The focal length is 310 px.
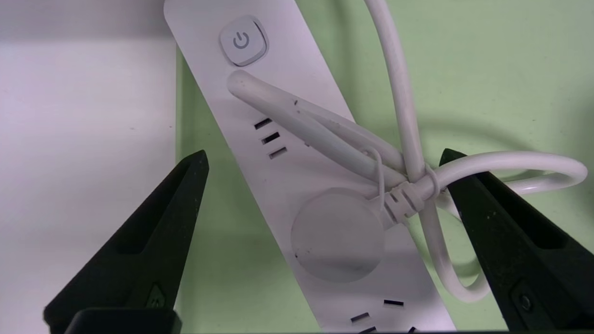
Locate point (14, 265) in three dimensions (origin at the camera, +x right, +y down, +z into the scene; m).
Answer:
(-0.164, 0.057, 0.179)

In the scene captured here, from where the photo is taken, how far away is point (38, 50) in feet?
0.57

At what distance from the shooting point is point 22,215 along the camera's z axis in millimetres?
177

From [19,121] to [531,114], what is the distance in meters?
0.27

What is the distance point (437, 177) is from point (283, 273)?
0.302ft

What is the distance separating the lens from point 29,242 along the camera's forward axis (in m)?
0.18

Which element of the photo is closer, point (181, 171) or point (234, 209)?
point (181, 171)

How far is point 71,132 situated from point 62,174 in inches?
0.97

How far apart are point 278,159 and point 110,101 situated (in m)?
0.11

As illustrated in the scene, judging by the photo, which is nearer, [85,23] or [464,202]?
[464,202]

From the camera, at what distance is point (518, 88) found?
0.461 ft

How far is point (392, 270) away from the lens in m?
0.12

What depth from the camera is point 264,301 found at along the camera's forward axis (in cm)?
15.9

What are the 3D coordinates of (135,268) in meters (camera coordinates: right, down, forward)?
(-0.037, 0.023, 0.070)

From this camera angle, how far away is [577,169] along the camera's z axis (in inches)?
4.79

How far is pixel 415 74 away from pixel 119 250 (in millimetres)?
138

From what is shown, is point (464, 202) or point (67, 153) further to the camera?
point (67, 153)

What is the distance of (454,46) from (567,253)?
0.11 m

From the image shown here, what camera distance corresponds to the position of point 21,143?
0.577 feet

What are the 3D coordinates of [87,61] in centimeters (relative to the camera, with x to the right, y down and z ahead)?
(-11.5, -5.8, 17.0)

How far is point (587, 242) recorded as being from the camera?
0.14 meters
